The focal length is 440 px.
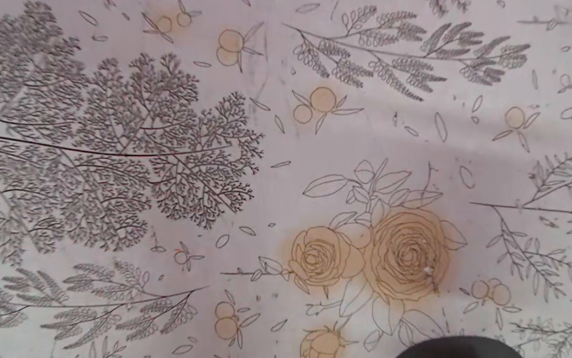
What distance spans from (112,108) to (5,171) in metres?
0.05

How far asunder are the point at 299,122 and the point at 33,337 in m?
0.15

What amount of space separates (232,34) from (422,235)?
12.0 centimetres

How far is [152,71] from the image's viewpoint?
7.43 inches

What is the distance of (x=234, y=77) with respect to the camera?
0.19 metres

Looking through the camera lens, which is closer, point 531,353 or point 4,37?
point 4,37

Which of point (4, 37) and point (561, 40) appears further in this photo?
point (561, 40)

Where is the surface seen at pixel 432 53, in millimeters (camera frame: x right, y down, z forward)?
(65, -52, 199)

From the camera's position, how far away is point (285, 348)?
0.20m

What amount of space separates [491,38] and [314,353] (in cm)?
15.5

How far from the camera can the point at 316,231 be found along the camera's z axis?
20.0 centimetres

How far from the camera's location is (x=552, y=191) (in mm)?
208

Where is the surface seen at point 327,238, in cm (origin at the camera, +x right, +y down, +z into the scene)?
(1.8, 2.5, 20.1)

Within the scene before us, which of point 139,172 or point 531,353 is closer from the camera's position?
point 139,172

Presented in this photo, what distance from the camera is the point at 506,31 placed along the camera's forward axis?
7.95 inches

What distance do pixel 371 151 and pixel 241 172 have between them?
0.194 ft

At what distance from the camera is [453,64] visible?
0.20 m

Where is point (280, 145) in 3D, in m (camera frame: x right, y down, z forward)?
(-0.003, -0.014, 0.196)

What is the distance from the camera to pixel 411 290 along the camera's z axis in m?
0.20

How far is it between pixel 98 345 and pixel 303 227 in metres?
0.10

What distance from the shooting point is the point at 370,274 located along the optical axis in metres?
0.20
